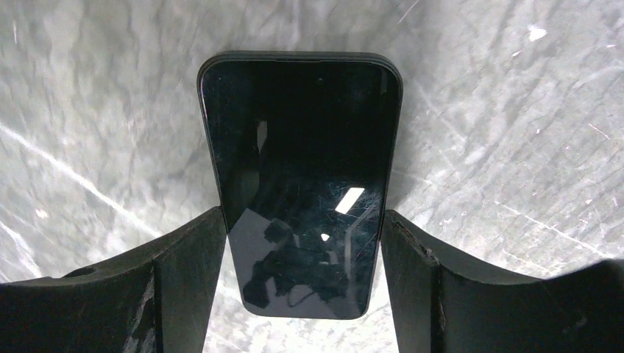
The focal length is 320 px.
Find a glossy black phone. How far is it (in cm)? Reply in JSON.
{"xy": [302, 108], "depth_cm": 11.8}
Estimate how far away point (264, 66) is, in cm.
11.0
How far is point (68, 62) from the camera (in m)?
0.11
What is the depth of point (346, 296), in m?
0.17
